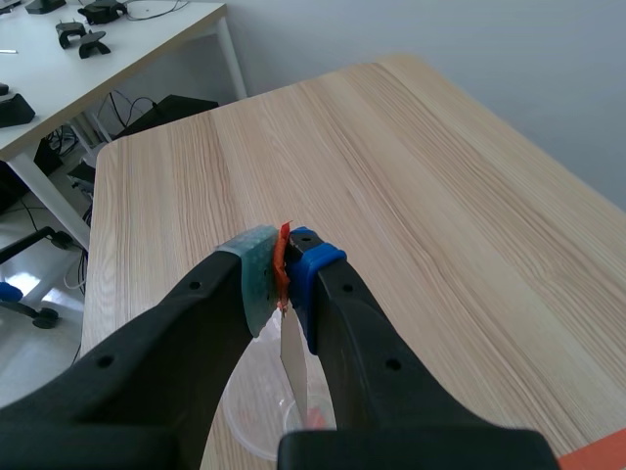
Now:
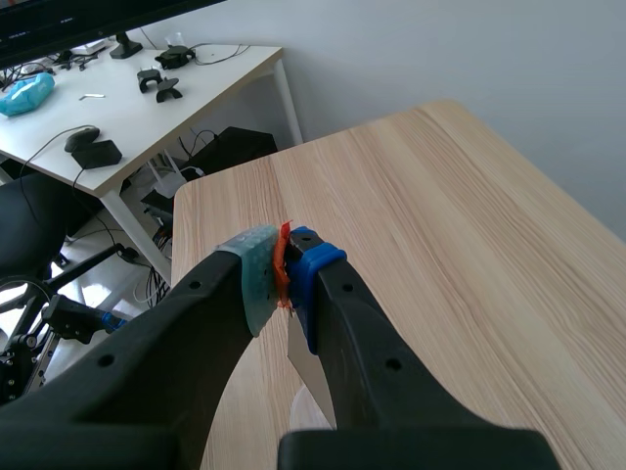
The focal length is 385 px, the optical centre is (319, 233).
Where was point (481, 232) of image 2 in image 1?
[444, 183]
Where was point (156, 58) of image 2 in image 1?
[80, 10]
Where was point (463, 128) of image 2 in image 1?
[421, 80]
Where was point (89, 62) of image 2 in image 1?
[1, 16]
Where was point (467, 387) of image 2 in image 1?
[435, 347]
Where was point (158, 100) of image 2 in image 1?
[82, 55]
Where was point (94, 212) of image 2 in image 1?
[19, 195]
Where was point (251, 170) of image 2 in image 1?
[188, 127]
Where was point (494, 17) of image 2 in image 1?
out of view
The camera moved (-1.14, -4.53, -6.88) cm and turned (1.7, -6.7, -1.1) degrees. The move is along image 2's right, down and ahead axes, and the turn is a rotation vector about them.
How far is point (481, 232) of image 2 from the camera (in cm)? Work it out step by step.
Match in image 1: (444, 183)
Lens distortion: small
Without the rotation = (444, 183) rotated by (-1.7, 6.7, 1.1) degrees = (496, 195)
Shift in y = 195 - 232 = -37 px
Pixels from centre = 195 - 233 = -38 px
Depth = (focal length * move down - pixels from centre * move ahead) / shift = (385 * (-4.53) - (-38) * (-6.88)) / (-37) = (-1744.05 - 261.44) / (-37) = -2005.49 / (-37) = 54.2 cm
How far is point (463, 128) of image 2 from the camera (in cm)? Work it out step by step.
Match in image 1: (421, 80)
Lens distortion: small
Without the rotation = (421, 80) rotated by (-1.7, 6.7, 1.1) degrees = (472, 90)
Shift in y = 90 - 128 = -38 px
Pixels from centre = 90 - 233 = -143 px
Depth = (focal length * move down - pixels from centre * move ahead) / shift = (385 * (-4.53) - (-143) * (-6.88)) / (-38) = (-1744.05 - 983.84) / (-38) = -2727.89 / (-38) = 71.8 cm
